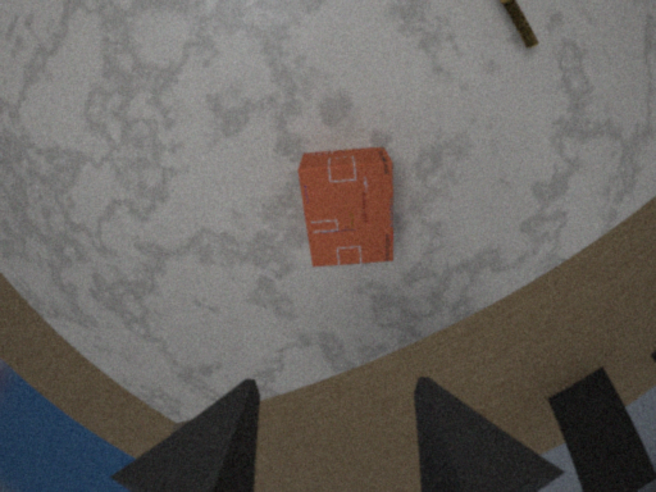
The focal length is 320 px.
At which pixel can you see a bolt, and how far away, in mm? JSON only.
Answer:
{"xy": [520, 23], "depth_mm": 127}

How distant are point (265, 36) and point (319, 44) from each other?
0.03 meters

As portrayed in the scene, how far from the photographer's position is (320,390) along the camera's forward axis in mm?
1715

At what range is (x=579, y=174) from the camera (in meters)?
0.18

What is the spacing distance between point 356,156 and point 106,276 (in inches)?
9.60

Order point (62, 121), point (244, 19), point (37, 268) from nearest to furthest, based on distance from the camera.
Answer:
point (244, 19) → point (62, 121) → point (37, 268)

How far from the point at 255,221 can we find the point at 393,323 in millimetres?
142

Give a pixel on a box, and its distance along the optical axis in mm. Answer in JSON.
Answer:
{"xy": [347, 205], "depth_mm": 167}

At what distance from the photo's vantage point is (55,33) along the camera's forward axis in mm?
131

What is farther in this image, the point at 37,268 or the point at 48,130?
the point at 37,268

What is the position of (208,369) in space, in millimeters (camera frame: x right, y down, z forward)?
(-128, 132, 305)

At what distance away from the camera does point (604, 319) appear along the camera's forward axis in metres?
1.44

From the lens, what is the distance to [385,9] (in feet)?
0.46

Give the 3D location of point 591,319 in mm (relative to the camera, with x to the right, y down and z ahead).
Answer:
(1600, 448, 1430)

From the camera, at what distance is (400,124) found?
17.5cm

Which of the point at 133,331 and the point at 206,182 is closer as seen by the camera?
the point at 206,182

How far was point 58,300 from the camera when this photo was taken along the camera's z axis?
0.27 metres

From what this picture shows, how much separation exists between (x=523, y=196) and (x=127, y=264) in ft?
1.04

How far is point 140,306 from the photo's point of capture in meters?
0.26
